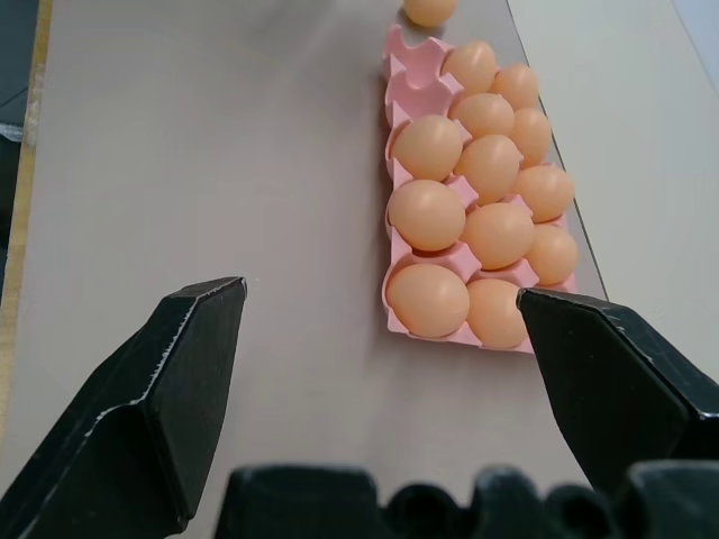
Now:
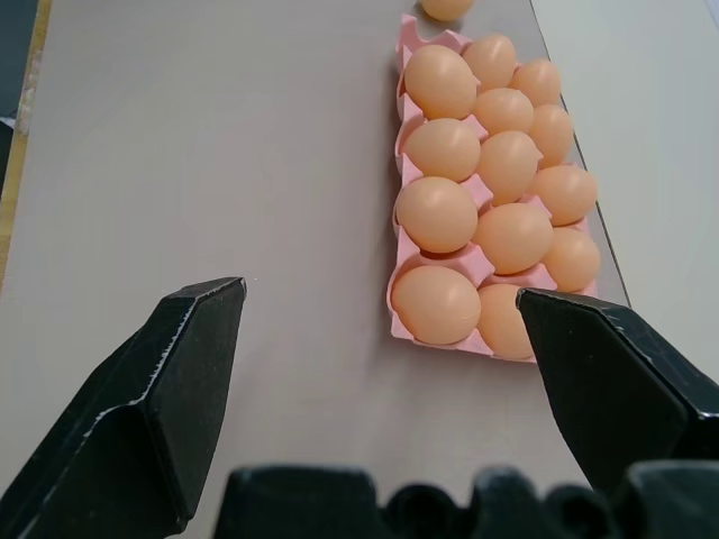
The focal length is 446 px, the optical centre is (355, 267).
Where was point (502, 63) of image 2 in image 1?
[483, 69]
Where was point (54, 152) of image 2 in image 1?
[61, 163]
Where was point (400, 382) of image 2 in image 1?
[396, 373]
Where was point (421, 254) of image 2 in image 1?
[413, 253]
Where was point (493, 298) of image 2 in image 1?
[481, 292]
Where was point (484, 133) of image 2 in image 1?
[469, 136]
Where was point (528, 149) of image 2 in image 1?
[510, 151]
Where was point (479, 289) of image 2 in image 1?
[467, 284]
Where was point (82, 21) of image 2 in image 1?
[81, 35]
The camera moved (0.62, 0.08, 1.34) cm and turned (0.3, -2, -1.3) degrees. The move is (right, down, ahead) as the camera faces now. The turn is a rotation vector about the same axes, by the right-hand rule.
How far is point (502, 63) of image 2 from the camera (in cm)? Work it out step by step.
In image 1: (483, 69)
Lens distortion: small
Corrected for the turn = (483, 69) rotated by (-0.3, 2, 1.3) degrees = (504, 73)
Shift in y = 73 − 63 = 10 px
Pixels from centre = 73 − 267 = -194 px
Depth = (focal length × move down − pixels from centre × move ahead) / shift = (446 × 0.08 − (-194) × 1.34) / 10 = (35.68 − (-259.96)) / 10 = 295.64 / 10 = 29.6 cm
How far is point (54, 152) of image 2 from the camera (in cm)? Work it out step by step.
In image 1: (61, 163)
Lens distortion: small
Corrected for the turn = (61, 163) rotated by (-0.3, 2, 1.3) degrees = (86, 161)
Shift in x = 86 − 54 = 32 px
Pixels from centre = 86 − 355 = -269 px
Depth = (focal length × move right − pixels from centre × move ahead) / shift = (446 × 0.62 − (-269) × 1.34) / 32 = (276.52 − (-360.46)) / 32 = 636.98 / 32 = 19.9 cm
